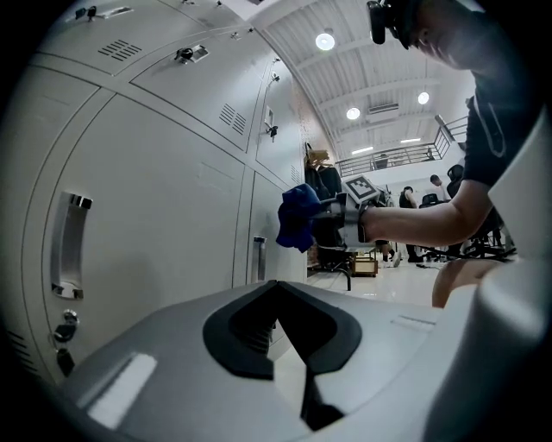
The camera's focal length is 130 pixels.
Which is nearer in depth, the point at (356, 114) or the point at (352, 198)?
point at (352, 198)
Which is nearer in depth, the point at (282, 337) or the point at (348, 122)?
point at (282, 337)
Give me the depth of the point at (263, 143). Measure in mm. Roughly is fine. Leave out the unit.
331
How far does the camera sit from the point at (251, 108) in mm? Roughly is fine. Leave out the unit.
301
